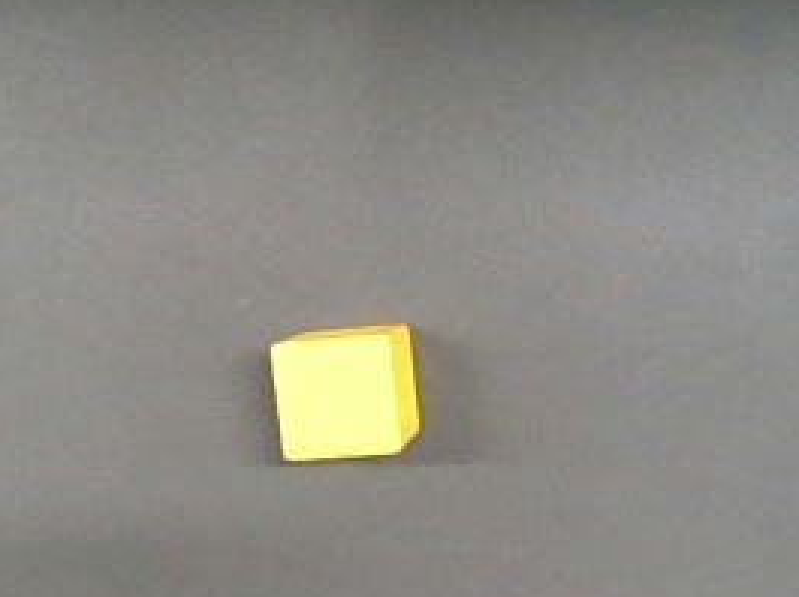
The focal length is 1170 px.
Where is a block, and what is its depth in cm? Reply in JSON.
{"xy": [345, 396], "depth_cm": 47.5}
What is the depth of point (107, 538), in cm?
54.7
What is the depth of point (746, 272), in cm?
49.8
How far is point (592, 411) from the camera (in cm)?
51.4
